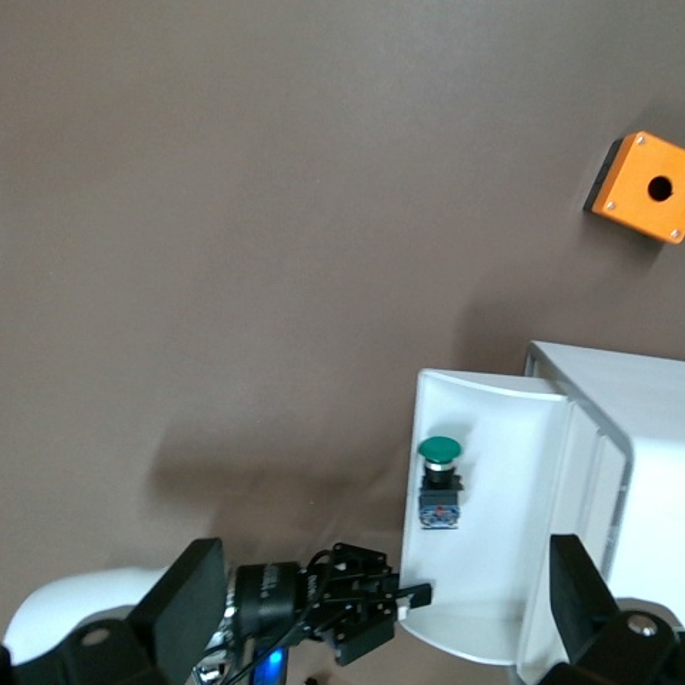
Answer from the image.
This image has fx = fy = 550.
Input: If the end effector travels 24 centimeters straight along where it's pointed, does it stop short of the orange box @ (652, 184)? Reply YES or NO.
Output: YES
Input: To center the orange box on the gripper's axis, what sideways and vertical motion is required (cm)?
Output: 21.6 centimeters to the right; 16.2 centimeters up
Input: Along the gripper's forward direction, how far do the fingertips have left to the green-capped button (cm)?
Output: 30.9 centimeters
Input: Sighting down the gripper, is the green-capped button within 3 centimeters of that line? Reply YES or NO.
Output: NO
